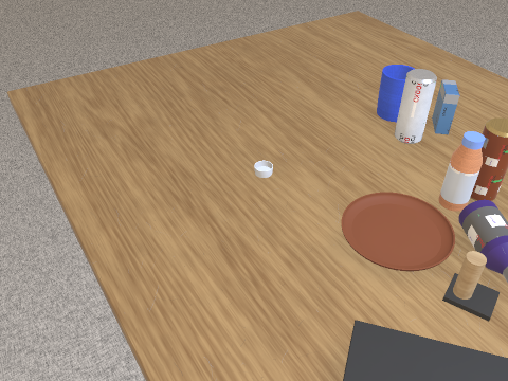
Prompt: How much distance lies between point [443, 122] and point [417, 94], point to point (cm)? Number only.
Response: 11.7

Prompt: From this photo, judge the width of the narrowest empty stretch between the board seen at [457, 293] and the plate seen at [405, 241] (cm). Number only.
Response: 2.1

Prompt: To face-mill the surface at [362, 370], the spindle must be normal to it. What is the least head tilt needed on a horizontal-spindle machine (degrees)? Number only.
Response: 90

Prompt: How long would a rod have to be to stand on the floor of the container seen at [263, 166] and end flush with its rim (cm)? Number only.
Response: 1.1

